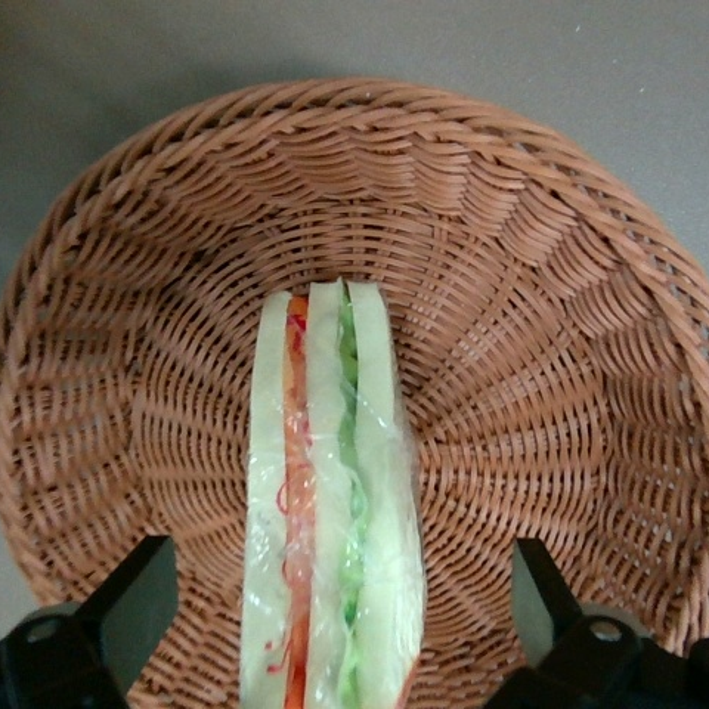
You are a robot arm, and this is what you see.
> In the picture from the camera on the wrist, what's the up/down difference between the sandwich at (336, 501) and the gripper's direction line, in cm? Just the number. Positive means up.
0.7
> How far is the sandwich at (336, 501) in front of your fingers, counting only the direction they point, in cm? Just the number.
1.5
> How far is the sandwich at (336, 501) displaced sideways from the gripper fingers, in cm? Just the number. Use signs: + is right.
-0.5
